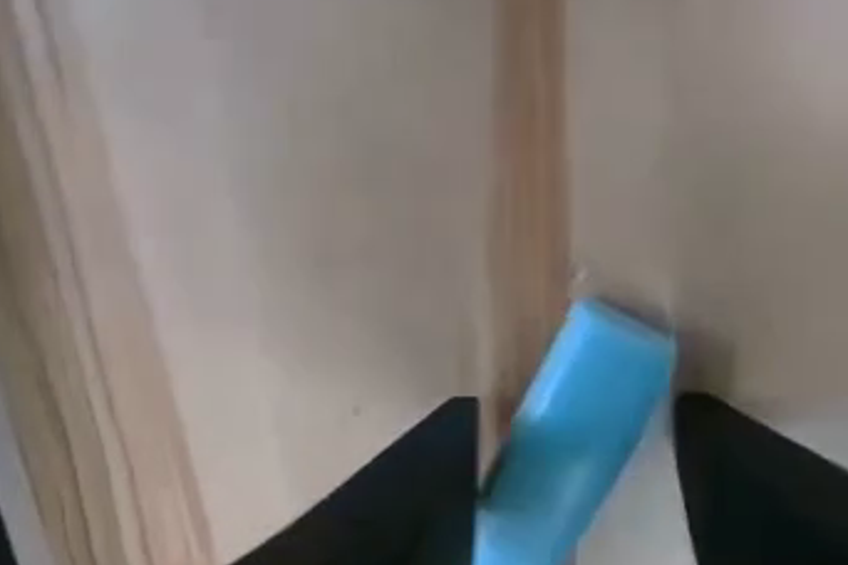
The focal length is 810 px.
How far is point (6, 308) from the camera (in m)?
0.108
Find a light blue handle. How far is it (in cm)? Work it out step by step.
Location: (601, 385)
Opposite edges: (491, 481), (583, 530)
Size in pixels = √((583 - 491)² + (530 - 481)²) = 104 px
True size ≈ 1.3 cm
Depth = focal length × true size / size in pixels = 810 × 1.3 / 104 = 10.1 cm
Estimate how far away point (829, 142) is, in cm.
8.6
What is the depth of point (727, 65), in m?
0.084
